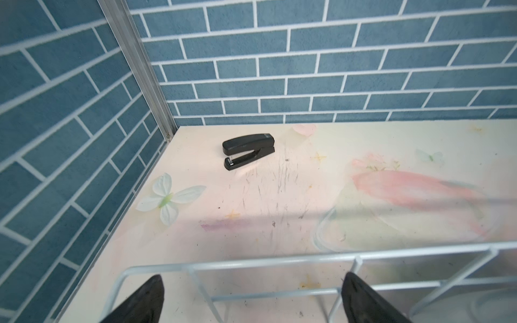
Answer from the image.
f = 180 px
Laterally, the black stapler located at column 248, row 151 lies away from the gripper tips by 0.002m left.
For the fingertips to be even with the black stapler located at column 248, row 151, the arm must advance 0.283m.
